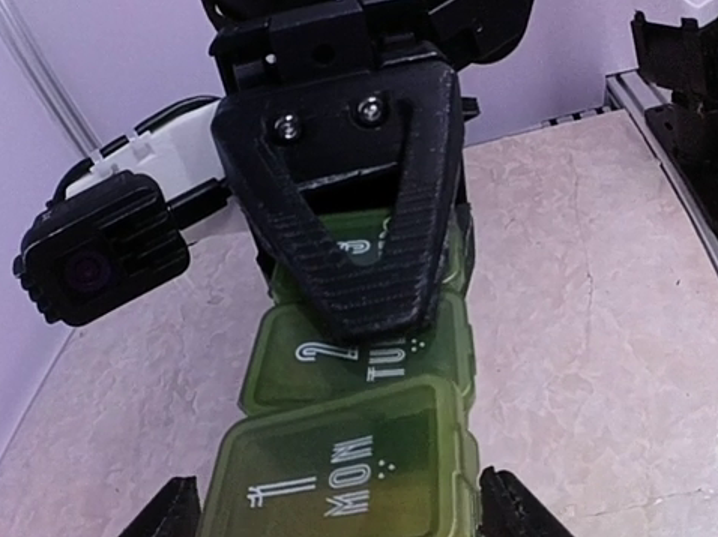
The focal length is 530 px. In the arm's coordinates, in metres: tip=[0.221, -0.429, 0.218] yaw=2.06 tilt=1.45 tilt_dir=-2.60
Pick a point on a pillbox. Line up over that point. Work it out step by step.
Pillbox: at (340, 492)
Where the gripper would land: (340, 499)
Offset right in the picture ≈ 0.011 m
Offset up in the picture ≈ -0.014 m
Picture right, in the arm's axes = (cos(yaw), sin(yaw)) = (cos(2.06), sin(2.06)) = (-0.470, 0.883)
Picture up, in the arm's axes = (-sin(yaw), cos(yaw)) = (-0.883, -0.470)
Move = offset right × picture right + offset up × picture up = 0.011 × (-0.470, 0.883) + (-0.014) × (-0.883, -0.470) = (0.007, 0.016) m
New position = tip + move = (0.221, -0.429) + (0.007, 0.016) = (0.228, -0.413) m
Distance to move = √(0.007² + 0.016²) = 0.017 m
Already lined up (within 0.02 m)? 0.017 < 0.02, so yes
